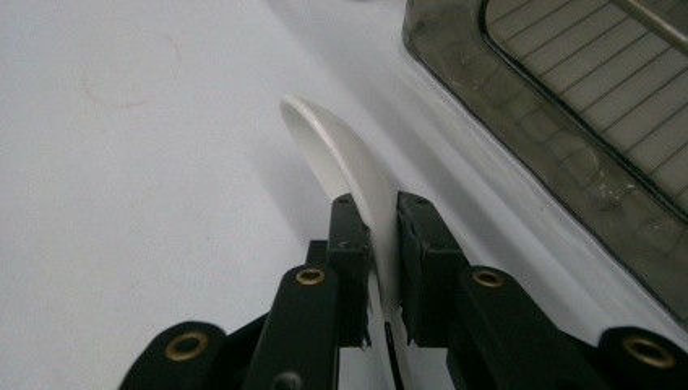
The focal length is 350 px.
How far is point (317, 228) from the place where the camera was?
0.384ft

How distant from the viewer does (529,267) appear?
0.366 feet

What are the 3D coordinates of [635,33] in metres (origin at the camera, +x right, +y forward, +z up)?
(0.119, 0.143, 0.066)

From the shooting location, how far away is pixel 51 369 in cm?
10.4

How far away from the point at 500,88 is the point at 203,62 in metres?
0.114

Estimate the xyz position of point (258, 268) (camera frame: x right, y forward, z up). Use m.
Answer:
(-0.027, 0.113, -0.024)

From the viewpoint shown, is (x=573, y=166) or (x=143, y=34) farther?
(x=143, y=34)

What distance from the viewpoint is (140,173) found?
127 millimetres

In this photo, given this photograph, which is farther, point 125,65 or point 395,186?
point 125,65

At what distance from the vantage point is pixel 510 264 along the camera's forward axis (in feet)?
0.368

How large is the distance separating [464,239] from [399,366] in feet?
0.164

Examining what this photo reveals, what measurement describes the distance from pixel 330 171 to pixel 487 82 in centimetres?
5.9

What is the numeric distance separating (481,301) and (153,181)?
0.115 metres

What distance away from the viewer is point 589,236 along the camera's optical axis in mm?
115

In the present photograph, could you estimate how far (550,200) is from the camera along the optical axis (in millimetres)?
120

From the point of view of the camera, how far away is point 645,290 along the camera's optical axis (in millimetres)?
107

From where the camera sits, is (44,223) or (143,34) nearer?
(44,223)

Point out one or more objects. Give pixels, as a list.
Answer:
- white spoon [341, 153]
